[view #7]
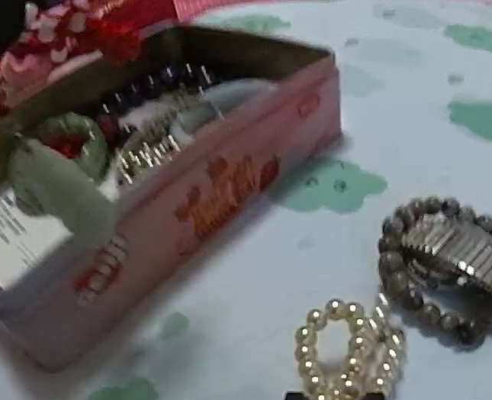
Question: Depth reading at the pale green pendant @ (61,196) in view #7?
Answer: 129 mm.

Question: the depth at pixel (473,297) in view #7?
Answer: 151 mm or so.

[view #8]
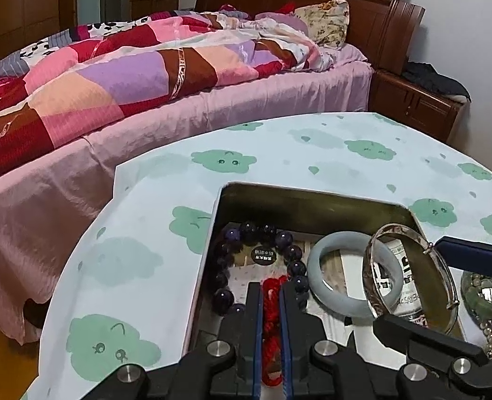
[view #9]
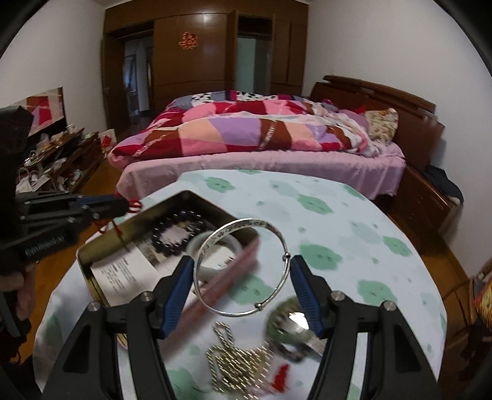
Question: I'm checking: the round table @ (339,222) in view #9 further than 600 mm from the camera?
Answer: No.

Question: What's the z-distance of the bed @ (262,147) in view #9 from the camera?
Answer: Approximately 918 mm.

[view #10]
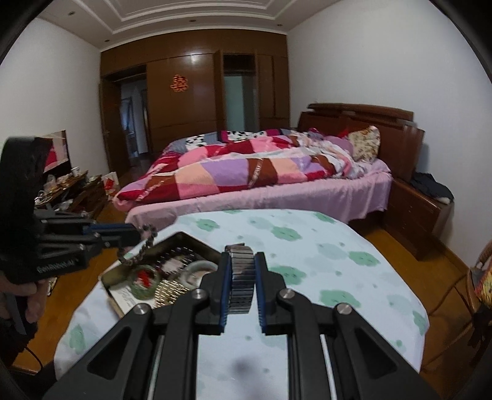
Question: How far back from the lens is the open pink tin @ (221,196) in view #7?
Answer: That's 201 mm.

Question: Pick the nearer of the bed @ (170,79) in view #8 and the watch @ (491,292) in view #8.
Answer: The watch sits closer.

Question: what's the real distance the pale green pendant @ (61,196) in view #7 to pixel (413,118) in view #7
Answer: Just about 194 mm.

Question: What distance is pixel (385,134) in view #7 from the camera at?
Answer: I'd estimate 242 mm.

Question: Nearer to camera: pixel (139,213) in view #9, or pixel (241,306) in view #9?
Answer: Pixel (241,306) in view #9 is closest.

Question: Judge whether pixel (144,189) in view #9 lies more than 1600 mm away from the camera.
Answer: No.

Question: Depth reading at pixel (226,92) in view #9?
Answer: It's 1876 mm away.

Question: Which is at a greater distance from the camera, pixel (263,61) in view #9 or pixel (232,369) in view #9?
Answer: Pixel (263,61) in view #9 is farther.

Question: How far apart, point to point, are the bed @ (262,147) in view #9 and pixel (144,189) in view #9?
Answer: ~599 mm

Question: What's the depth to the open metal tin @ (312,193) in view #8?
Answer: Roughly 206 mm from the viewpoint.

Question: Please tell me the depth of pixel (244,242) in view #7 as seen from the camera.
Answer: 199 mm or so.

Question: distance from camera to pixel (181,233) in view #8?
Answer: 218 mm or so.

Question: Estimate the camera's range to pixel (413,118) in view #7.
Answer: 249 mm or so.

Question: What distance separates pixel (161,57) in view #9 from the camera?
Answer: Roughly 2200 mm.

